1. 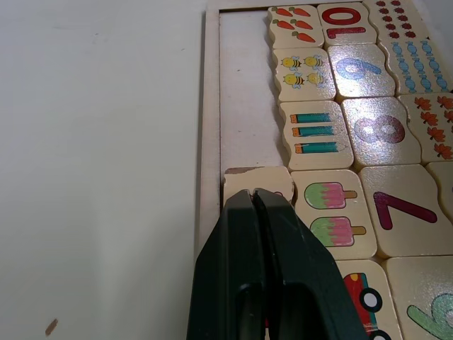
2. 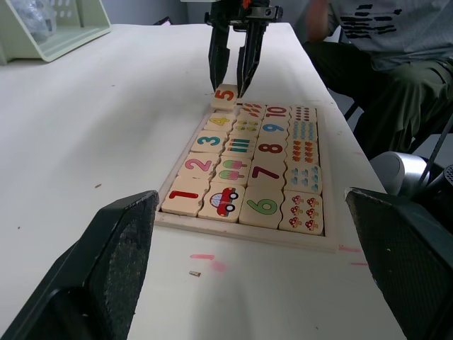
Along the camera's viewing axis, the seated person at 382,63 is 97.8 centimeters out.
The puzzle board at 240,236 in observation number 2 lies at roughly 17.9 centimeters from the camera.
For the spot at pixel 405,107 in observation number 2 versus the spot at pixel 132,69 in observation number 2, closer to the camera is the spot at pixel 132,69 in observation number 2.
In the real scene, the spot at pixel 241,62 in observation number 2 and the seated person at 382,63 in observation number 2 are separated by 90.3 centimeters, point to point.
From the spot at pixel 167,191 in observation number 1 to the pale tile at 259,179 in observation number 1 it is 3.8 centimeters.
